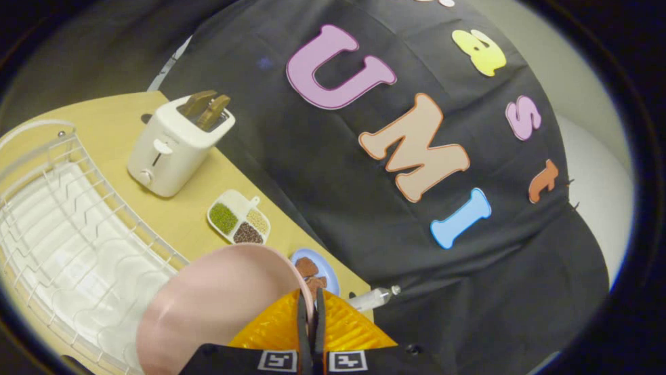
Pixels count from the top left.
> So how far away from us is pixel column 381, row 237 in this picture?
33 in
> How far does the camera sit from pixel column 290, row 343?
3 in
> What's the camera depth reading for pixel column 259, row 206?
24 in
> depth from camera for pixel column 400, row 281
35 in
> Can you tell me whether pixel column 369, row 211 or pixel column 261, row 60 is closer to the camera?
Pixel column 261, row 60
